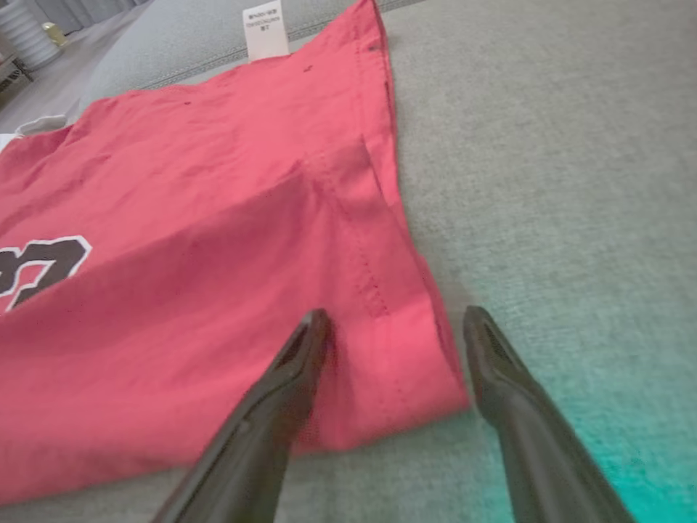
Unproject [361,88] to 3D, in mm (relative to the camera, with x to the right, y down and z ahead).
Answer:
(6, -81, 173)

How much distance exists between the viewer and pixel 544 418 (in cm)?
6.3

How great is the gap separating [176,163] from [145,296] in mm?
84

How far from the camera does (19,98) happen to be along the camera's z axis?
234.5 centimetres

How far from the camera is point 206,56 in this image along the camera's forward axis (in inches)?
18.61

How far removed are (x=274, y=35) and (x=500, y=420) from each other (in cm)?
24.6

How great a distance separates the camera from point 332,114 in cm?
16.8

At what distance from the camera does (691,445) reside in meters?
0.063

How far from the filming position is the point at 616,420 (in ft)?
0.231

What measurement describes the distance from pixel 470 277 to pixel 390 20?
0.221m

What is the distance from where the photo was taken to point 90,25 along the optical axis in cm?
322.8

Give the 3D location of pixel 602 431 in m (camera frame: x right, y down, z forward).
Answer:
(0.056, 0.038, 0.070)

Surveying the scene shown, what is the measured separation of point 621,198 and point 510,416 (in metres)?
0.079

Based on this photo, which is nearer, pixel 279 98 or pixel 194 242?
pixel 194 242

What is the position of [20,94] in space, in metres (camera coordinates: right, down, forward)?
(-2.019, -1.031, 2.417)

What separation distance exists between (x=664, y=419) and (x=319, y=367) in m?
0.081

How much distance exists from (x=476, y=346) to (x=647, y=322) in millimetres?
43

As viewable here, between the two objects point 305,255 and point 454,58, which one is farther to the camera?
point 454,58

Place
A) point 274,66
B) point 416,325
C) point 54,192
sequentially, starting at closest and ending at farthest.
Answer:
point 416,325 < point 54,192 < point 274,66

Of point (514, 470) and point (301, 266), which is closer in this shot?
point (514, 470)

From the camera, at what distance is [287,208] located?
0.361ft

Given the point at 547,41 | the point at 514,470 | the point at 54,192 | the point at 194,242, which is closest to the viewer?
the point at 514,470

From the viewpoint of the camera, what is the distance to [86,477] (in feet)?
0.333
